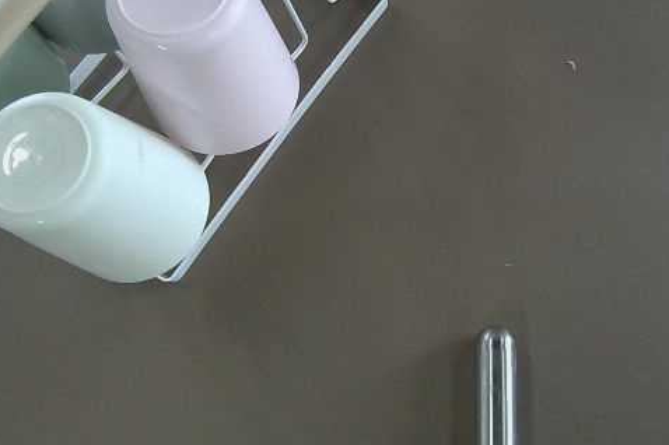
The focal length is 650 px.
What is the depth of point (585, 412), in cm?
39.4
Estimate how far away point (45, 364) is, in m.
0.393
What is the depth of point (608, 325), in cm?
40.3
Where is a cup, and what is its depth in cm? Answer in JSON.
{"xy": [81, 182], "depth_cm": 24.7}
